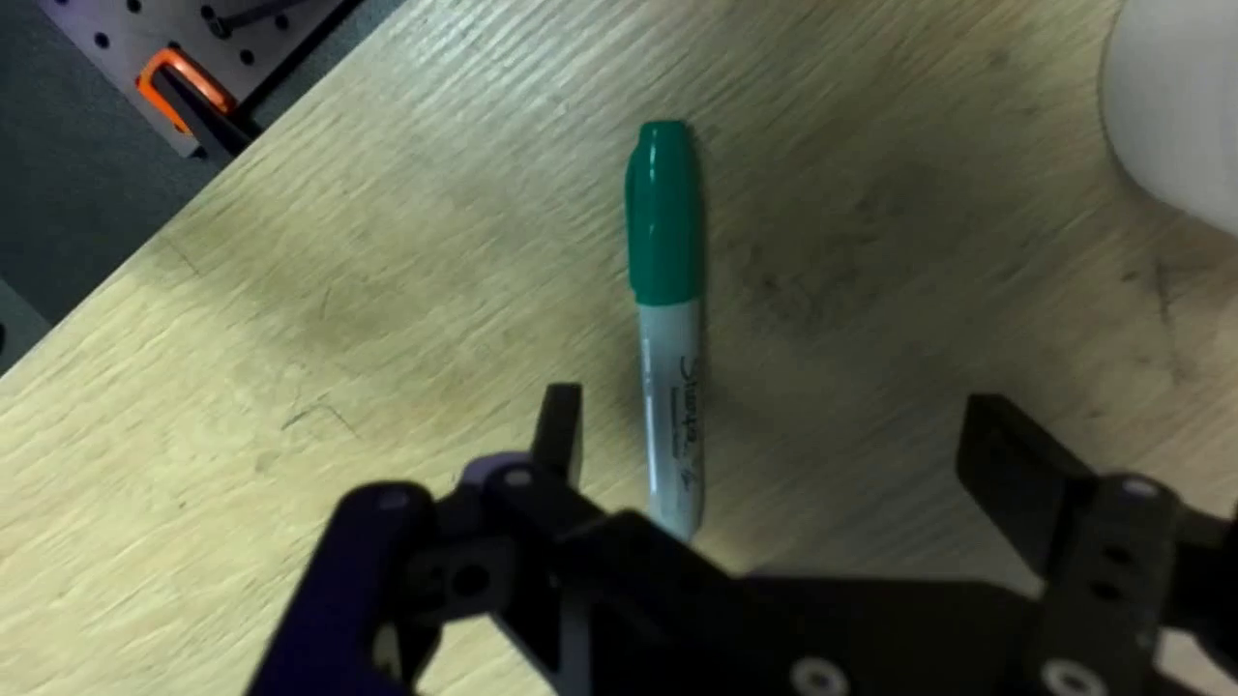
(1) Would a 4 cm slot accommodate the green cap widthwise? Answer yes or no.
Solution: Yes
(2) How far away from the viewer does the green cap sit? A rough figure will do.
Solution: 20 cm
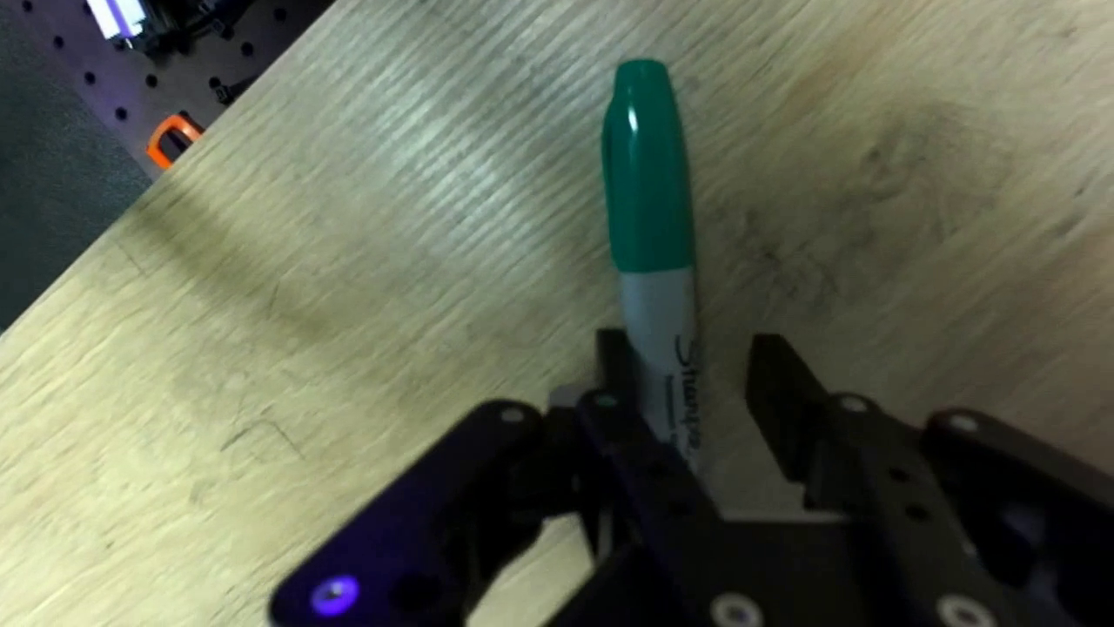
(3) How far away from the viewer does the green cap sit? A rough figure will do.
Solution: 16 cm
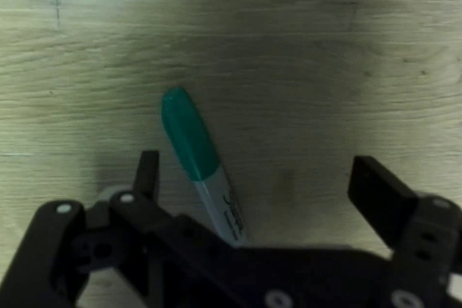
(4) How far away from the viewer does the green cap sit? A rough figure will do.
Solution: 19 cm
